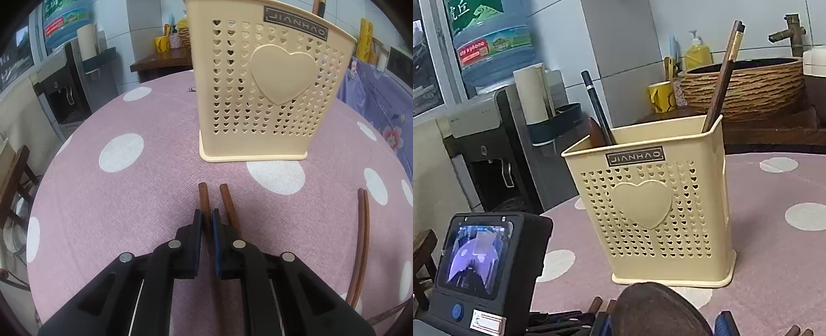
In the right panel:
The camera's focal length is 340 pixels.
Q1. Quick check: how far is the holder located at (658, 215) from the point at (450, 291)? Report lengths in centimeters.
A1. I get 18.5 cm.

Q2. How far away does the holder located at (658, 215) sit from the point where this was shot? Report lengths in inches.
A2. About 11.7 in from the camera.

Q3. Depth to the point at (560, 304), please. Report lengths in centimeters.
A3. Its depth is about 34.7 cm.

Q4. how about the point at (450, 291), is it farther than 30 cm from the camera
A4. nope

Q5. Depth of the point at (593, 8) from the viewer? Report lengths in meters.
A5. It's about 1.006 m away.

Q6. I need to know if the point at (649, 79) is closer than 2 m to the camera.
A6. yep

